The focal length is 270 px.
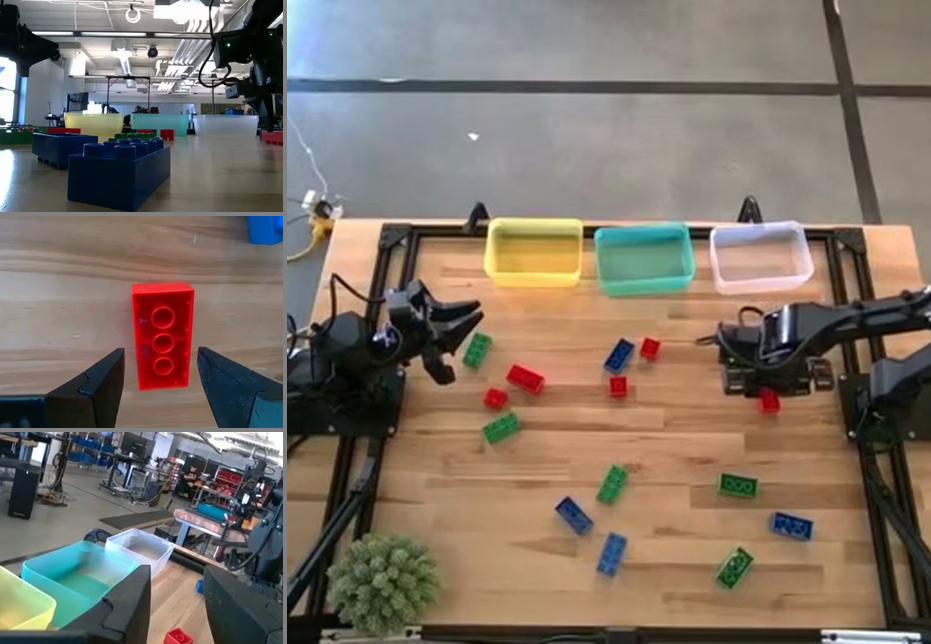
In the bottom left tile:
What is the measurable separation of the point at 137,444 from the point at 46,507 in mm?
2380

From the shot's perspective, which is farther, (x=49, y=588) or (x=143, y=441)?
(x=143, y=441)

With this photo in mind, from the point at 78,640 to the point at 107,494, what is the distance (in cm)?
623.8

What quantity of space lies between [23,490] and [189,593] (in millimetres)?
3148

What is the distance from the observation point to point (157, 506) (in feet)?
18.68

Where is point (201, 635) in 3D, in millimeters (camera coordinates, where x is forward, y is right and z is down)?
(470, 106, 170)

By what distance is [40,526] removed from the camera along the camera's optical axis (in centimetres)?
330.1

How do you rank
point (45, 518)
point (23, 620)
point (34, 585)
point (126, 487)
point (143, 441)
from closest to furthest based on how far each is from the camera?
point (23, 620)
point (34, 585)
point (45, 518)
point (143, 441)
point (126, 487)

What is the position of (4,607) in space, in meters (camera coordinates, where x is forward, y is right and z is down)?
(0.356, -0.174, 0.089)

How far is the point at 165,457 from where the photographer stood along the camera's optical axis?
5.54 m

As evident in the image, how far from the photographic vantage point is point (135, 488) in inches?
227.97

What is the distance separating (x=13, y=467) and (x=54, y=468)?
6.271 feet

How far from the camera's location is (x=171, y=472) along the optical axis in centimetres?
530.9

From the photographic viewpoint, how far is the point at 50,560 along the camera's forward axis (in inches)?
17.44

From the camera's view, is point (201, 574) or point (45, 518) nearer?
point (201, 574)

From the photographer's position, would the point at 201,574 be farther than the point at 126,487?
No

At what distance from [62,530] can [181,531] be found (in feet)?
6.39

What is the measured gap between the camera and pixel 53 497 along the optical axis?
457.8 centimetres

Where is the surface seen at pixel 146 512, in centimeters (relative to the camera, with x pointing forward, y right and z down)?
(573.7, 11.6, -54.1)

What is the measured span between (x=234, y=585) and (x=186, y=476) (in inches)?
216.31

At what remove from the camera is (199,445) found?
5.43m

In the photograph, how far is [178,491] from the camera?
547.0 cm

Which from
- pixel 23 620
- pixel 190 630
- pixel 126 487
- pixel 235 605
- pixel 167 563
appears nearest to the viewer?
pixel 235 605
